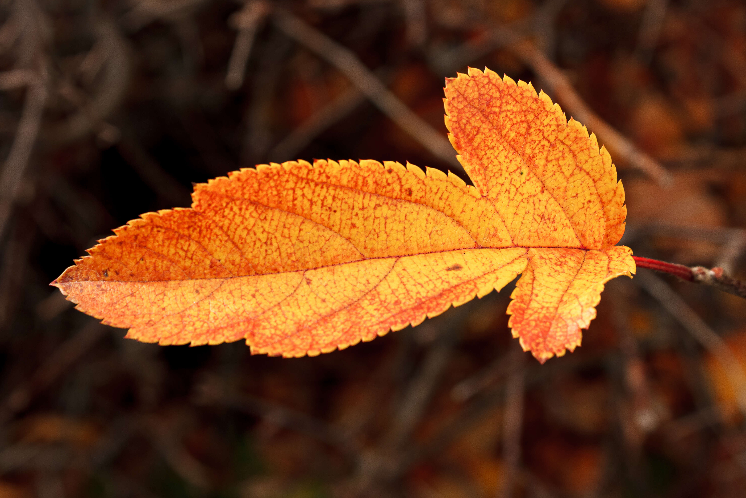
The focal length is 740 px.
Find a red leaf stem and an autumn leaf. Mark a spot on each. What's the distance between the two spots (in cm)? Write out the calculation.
Red leaf stem: pixel (665, 267), depth ≈ 8.8 cm
Autumn leaf: pixel (379, 239), depth ≈ 9.0 cm
Gap across the image ≈ 3.4 cm
Depth gap = 9.0 − 8.8 = 0.2 cm
Distance = √(gap across the image² + depth gap²) = √(3.4² + 0.2²) = 3.4 cm
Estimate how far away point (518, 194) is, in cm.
9.2
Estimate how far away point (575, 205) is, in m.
0.092
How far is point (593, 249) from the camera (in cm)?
9.3
